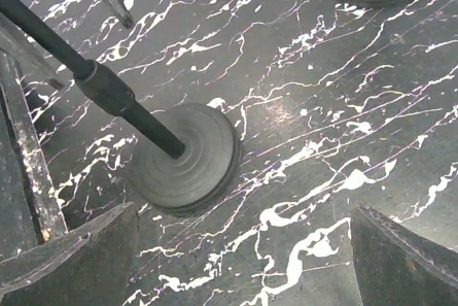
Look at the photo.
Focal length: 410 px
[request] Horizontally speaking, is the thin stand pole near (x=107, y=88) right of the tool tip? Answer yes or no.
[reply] no
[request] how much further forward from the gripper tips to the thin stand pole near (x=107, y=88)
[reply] about 0.127 meters
